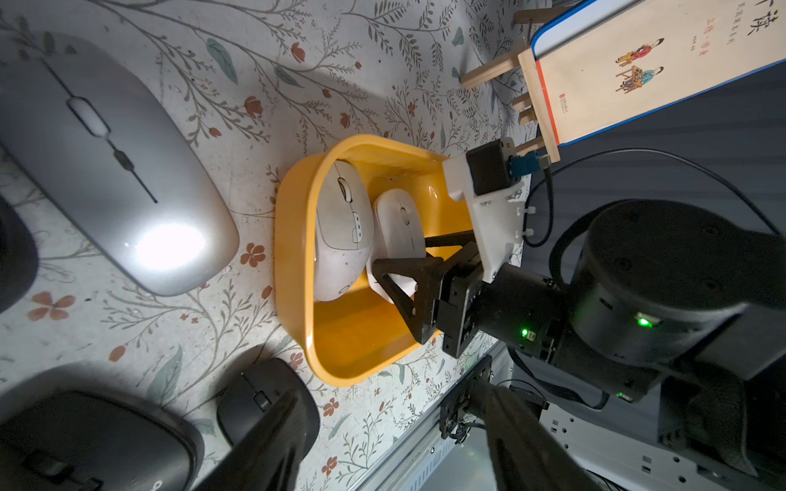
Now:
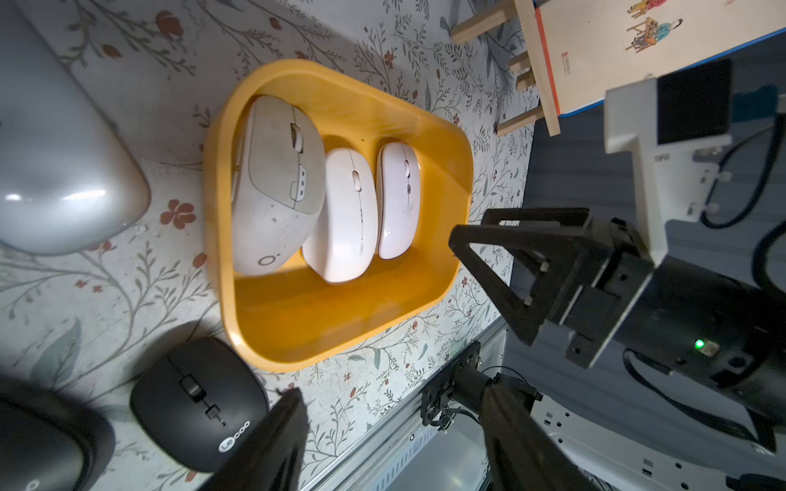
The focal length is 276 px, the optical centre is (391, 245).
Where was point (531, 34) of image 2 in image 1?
[533, 81]
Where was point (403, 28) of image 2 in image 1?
[422, 81]
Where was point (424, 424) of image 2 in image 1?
[443, 437]
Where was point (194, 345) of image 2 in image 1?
[262, 365]
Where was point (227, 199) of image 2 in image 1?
[312, 253]
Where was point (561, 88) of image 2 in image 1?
[560, 123]
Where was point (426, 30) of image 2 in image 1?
[441, 80]
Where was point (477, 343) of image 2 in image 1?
[488, 356]
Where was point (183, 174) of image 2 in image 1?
[257, 222]
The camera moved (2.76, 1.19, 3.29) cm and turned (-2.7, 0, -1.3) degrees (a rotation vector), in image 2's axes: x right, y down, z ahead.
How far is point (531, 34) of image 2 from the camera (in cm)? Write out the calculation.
Same point in image 1: (533, 81)
Lens distortion: small, but non-square pixels can throw off triangulation
Estimated depth ≈ 28.9 cm
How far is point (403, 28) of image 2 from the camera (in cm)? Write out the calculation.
Same point in image 1: (422, 81)
Lens distortion: small, but non-square pixels can throw off triangulation
Estimated depth ≈ 26.3 cm
